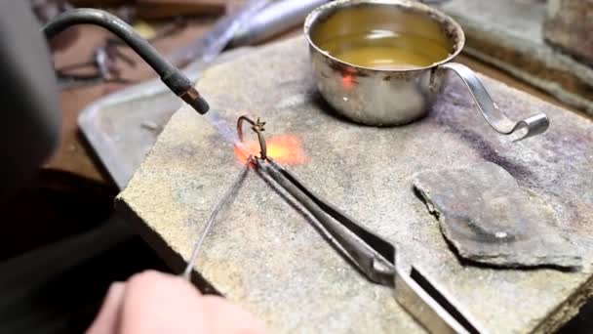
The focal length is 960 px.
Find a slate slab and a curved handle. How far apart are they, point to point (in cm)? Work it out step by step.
Slate slab: pixel (494, 217), depth: about 39.7 cm
Curved handle: pixel (494, 110), depth: about 43.6 cm
Difference in the image plane: about 4.7 cm
Depth difference = 43.6 - 39.7 = 3.9 cm
Distance = sqrt(difference in the image plane^2 + depth difference^2) = sqrt(4.7^2 + 3.9^2) = 6.1 cm
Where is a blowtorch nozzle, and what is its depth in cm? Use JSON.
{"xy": [137, 45], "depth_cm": 42.1}
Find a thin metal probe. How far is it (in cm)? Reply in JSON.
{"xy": [214, 218], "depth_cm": 40.5}
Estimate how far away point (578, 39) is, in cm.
55.0
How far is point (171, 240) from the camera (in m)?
0.398
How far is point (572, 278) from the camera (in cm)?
38.2
